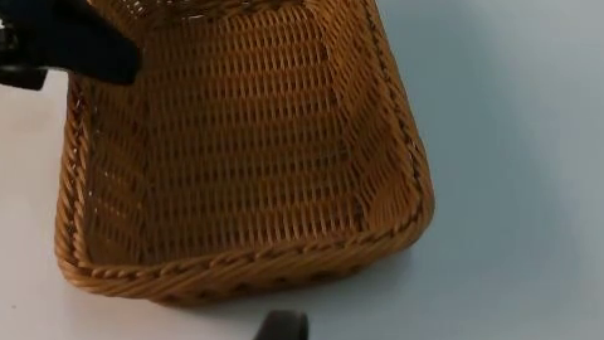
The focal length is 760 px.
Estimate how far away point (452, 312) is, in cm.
43.3
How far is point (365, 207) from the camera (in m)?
0.48
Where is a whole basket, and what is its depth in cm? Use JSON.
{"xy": [239, 115], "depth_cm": 53.1}
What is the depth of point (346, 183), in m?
0.49
